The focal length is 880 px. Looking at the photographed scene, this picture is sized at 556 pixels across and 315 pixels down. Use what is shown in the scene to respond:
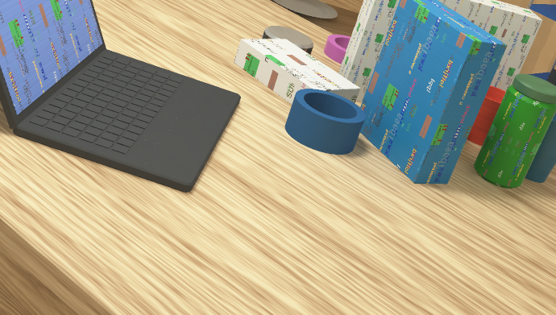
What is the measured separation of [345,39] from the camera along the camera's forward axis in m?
1.573

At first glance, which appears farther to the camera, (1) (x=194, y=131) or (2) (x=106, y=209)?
(1) (x=194, y=131)

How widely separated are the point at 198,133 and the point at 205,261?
0.258 metres

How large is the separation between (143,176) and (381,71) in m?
0.418

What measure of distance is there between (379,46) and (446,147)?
251 millimetres

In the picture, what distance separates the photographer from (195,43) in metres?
1.385

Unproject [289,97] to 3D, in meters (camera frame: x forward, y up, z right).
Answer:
(1.274, 0.088, 0.017)

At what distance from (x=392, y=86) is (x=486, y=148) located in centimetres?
16.4

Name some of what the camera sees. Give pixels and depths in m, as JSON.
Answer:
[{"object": "laptop", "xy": [89, 80], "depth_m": 1.108}, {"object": "box", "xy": [428, 88], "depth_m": 1.135}]

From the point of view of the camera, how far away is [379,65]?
1221 mm

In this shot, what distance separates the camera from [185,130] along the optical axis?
1.064m

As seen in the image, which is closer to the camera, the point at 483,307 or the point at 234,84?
the point at 483,307

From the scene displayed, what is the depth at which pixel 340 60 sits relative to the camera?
1.507 m

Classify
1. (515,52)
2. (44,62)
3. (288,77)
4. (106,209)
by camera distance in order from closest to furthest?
(106,209)
(44,62)
(288,77)
(515,52)

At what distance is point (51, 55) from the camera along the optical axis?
41.51 inches

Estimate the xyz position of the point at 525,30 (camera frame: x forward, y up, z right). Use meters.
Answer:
(1.349, 0.197, 0.383)

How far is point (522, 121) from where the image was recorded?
1.183m

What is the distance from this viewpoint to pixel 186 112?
43.75 inches
